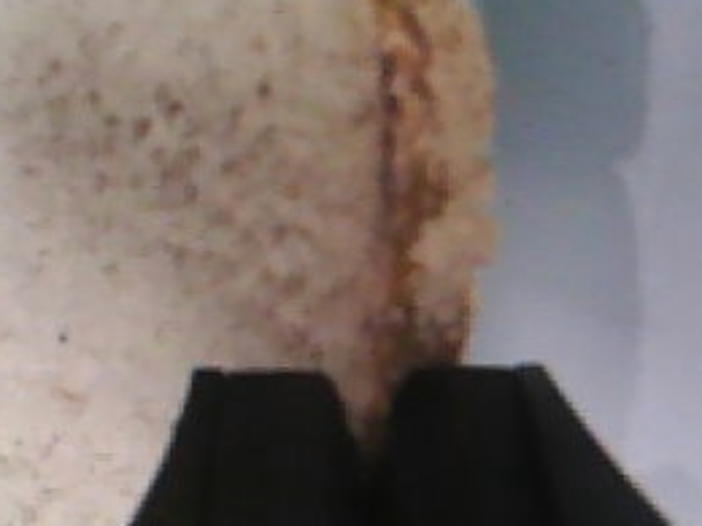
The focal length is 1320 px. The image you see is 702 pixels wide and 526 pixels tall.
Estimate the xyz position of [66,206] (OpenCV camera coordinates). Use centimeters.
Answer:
(-2.9, -0.6, 13.7)

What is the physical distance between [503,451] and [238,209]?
1.41 inches

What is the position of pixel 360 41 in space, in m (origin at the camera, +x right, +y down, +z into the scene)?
(0.001, -0.018, 0.109)

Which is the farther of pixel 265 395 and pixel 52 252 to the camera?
pixel 52 252

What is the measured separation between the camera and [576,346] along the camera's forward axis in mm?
133

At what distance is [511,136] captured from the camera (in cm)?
13.1

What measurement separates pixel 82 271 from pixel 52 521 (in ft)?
0.101

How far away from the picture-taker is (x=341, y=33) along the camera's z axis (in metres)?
0.110

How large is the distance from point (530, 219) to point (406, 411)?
1.36 inches

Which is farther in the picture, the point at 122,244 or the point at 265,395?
the point at 122,244

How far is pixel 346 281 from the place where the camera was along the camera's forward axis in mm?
115

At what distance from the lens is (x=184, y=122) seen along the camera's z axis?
12.4 centimetres

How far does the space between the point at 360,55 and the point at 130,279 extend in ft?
0.126

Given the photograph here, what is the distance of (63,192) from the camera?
0.449 ft

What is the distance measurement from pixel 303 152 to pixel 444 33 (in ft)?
0.053

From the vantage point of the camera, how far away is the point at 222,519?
0.298 ft

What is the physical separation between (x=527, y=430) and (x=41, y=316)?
63 millimetres

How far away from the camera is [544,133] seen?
129 mm

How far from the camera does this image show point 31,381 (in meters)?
0.147

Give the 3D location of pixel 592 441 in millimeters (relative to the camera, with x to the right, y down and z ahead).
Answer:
(18, 13, 100)
